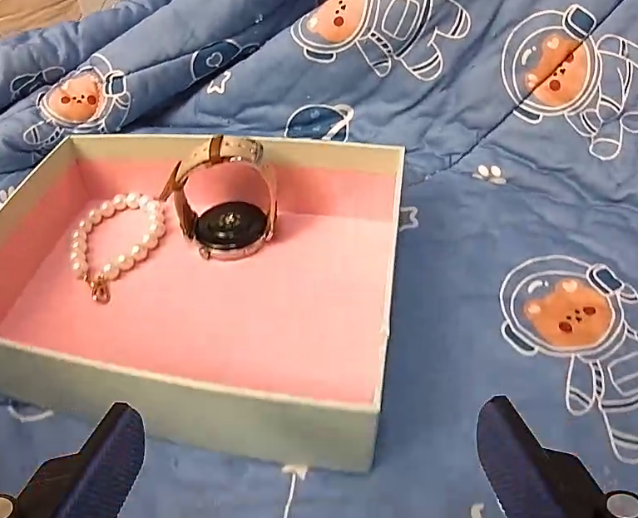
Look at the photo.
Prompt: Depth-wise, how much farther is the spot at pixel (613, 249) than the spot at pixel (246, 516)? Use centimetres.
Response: The spot at pixel (613, 249) sits 8.6 cm further back.

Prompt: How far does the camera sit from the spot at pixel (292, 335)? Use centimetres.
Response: Depth: 22.5 cm.

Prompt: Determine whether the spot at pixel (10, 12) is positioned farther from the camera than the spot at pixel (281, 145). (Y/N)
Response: Y

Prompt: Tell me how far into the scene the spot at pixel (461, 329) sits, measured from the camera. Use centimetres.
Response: Approximately 22.1 cm.

